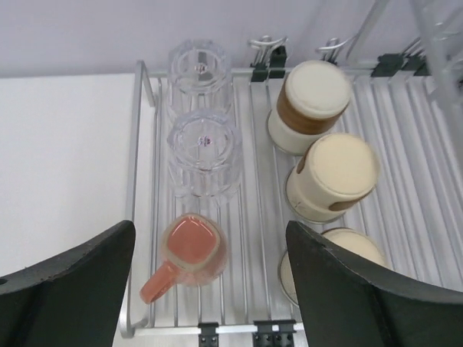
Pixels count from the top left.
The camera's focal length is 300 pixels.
From the end effector fingertips to the dish rack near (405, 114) it is 41.6 centimeters.
